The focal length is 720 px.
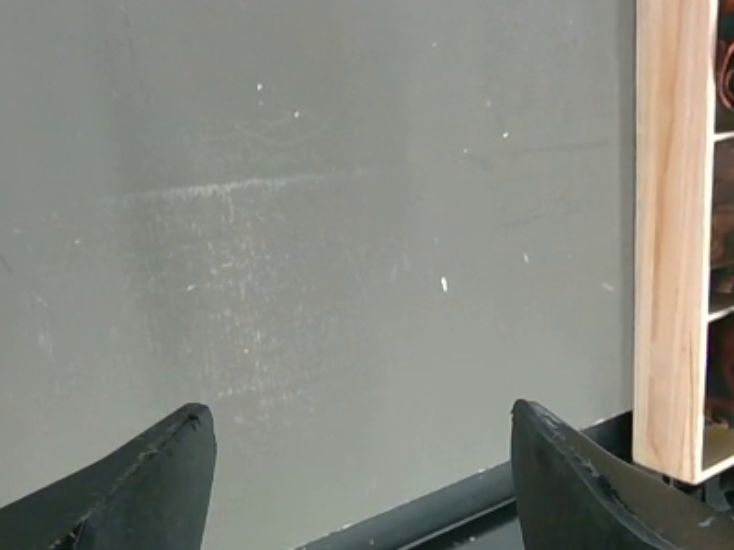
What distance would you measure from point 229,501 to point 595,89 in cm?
31.6

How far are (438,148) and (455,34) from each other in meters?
0.06

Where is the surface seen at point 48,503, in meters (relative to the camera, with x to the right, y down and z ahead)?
(-0.041, 0.029, 0.090)

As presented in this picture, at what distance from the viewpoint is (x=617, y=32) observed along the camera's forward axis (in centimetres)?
44.5

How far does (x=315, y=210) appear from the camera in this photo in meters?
0.34

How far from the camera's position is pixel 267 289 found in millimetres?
334

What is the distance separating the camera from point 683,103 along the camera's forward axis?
434 millimetres

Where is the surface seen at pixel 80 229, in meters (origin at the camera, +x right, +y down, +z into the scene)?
(-0.114, -0.018, 0.286)

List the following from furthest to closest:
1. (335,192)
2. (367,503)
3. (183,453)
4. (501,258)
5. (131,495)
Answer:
(501,258) > (367,503) > (335,192) > (183,453) > (131,495)

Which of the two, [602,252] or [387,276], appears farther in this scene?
[602,252]

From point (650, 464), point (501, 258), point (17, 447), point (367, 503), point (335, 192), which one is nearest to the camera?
point (17, 447)

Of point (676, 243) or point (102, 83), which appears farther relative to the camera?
point (676, 243)

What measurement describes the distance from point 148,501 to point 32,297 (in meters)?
0.20

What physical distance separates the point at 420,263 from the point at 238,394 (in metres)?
0.12

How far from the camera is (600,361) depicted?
47.3cm

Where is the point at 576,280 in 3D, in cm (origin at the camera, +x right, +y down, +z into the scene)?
(13.1, 0.4, 45.1)

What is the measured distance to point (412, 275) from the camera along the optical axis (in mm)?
380

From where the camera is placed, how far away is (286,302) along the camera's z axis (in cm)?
34.0

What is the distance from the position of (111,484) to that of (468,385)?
0.33 metres

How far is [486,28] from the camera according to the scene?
0.39m

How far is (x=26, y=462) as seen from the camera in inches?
11.09

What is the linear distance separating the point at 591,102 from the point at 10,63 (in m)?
0.32
